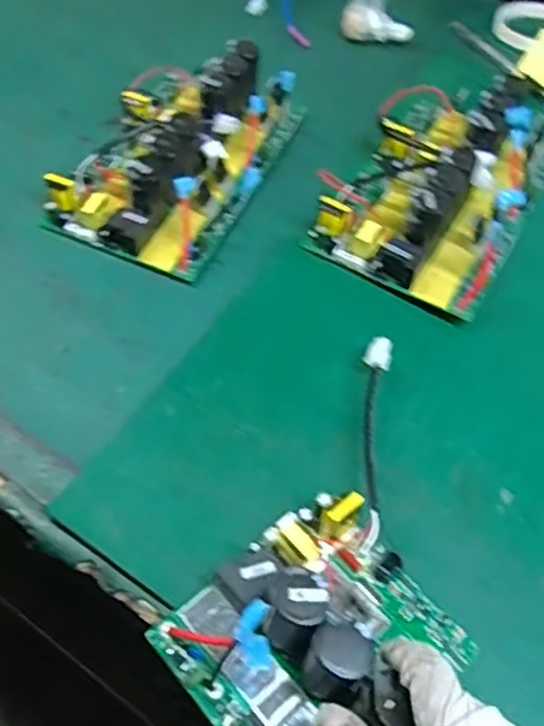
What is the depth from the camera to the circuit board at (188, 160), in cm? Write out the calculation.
Opposite edges: (252, 41), (100, 250)
Actual size parallel to the image plane ≈ 21.6 cm
Size in pixels = √((252 - 100)² + (250 - 41)²) = 258 px
Focal length ≈ 710 px
Distance from the camera = focal length · actual size / size in pixels = 710 · 21.6 / 258 = 59.4 cm
